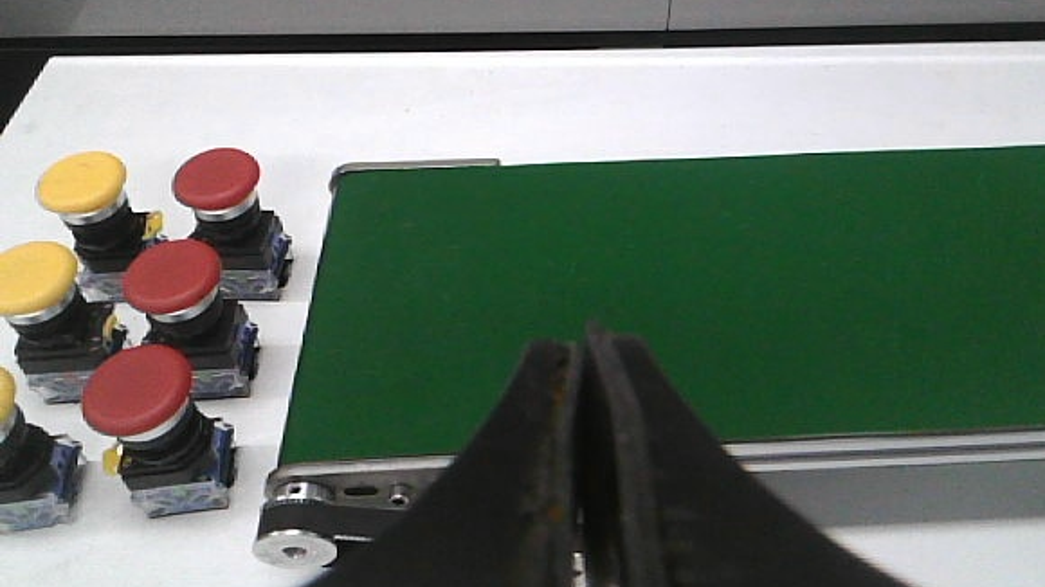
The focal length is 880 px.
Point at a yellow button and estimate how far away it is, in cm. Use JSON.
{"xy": [85, 180], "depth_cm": 40.4}
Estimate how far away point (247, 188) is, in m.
0.403
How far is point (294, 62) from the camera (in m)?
0.591
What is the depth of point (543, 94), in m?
0.566
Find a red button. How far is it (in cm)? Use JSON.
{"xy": [218, 179], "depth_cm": 40.4}
